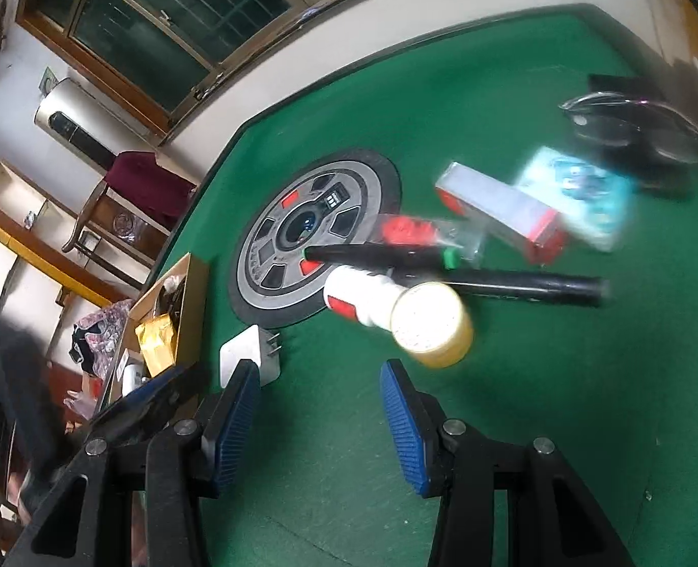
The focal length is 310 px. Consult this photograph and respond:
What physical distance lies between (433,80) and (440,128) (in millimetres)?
120

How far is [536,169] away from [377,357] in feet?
0.54

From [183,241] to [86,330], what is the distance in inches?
49.49

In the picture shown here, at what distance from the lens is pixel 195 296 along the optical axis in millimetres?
349

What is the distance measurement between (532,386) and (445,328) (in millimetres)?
58

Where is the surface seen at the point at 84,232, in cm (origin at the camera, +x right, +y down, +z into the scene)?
(-158.1, -32.6, 140.0)

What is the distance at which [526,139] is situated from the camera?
0.699ft

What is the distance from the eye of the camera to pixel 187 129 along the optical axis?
1.54 m

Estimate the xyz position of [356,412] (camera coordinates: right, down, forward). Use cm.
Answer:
(0.6, 8.0, 18.6)

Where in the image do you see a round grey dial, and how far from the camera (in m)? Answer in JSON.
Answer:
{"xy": [309, 234], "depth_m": 0.306}

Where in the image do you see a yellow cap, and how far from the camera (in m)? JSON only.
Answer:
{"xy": [399, 307], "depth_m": 0.167}

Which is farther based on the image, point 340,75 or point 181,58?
point 181,58

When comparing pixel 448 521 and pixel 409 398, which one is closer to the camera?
pixel 448 521

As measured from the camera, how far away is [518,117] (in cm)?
22.9

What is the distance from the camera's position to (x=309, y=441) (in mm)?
191

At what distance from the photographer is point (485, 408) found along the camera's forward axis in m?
0.14

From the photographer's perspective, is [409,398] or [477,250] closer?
[409,398]

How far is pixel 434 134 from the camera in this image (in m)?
0.28

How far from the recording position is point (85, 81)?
1.10m

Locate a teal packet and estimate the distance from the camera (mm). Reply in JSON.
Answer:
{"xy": [583, 198], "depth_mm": 144}
